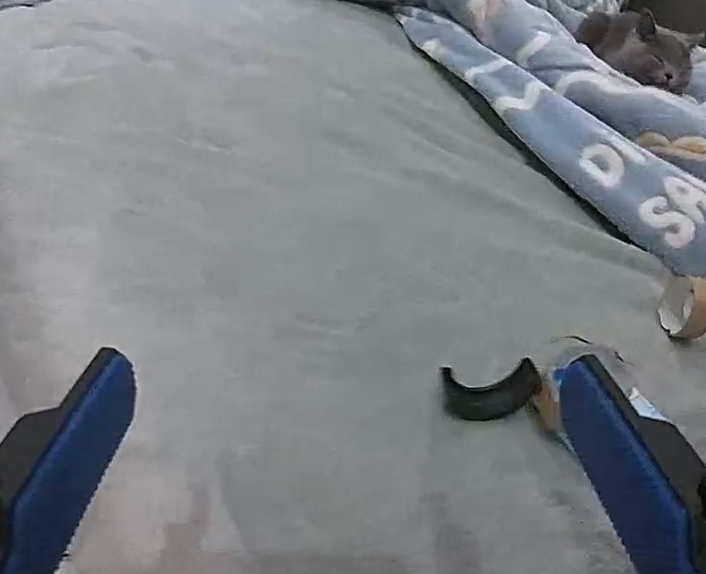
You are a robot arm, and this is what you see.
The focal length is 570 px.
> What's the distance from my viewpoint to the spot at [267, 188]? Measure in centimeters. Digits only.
40.1
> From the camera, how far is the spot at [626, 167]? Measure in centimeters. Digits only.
44.8
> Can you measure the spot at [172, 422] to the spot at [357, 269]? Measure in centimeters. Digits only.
15.0
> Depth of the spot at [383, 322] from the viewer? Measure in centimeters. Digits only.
32.0
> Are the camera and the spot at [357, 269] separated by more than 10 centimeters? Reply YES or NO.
YES
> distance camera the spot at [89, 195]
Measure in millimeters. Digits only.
362
